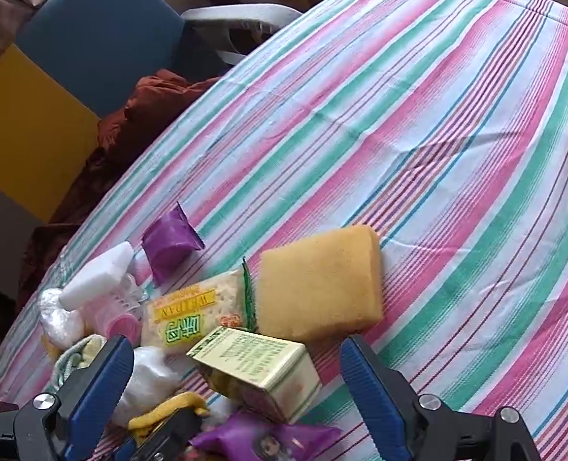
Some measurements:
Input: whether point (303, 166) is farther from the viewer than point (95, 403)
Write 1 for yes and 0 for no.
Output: 1
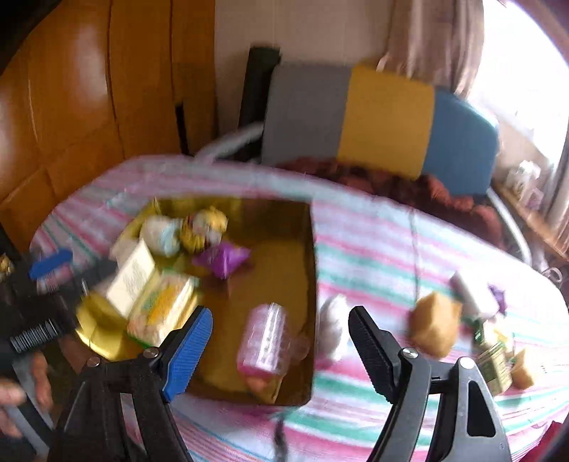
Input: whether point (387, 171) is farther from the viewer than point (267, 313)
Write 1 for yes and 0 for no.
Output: 1
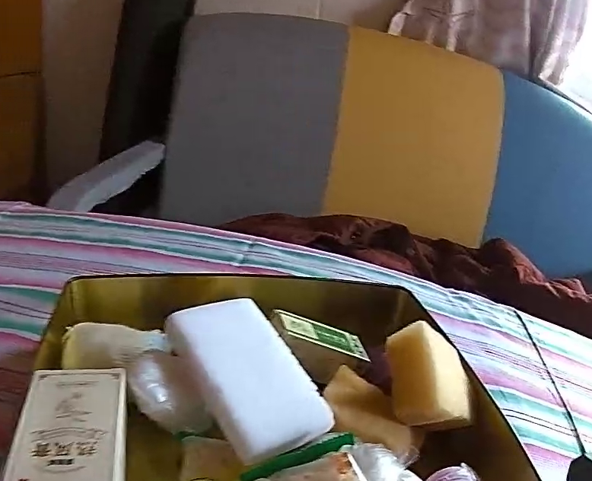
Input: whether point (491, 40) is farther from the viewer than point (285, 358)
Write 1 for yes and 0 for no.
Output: 1
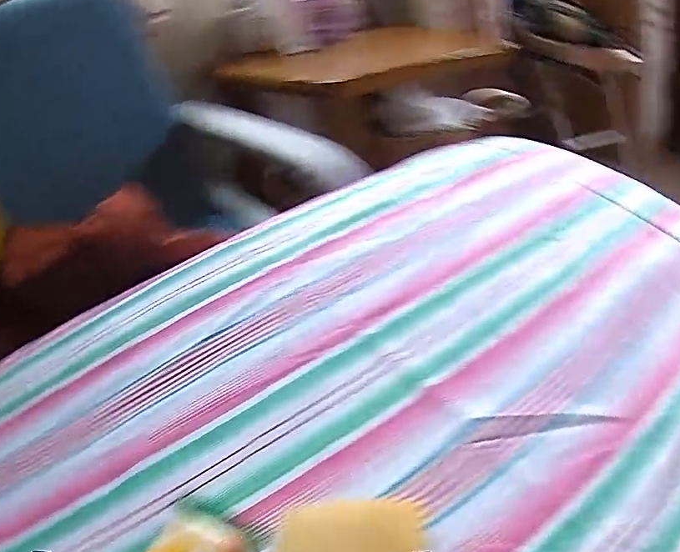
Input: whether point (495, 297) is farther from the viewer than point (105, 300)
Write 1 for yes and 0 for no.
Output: 0
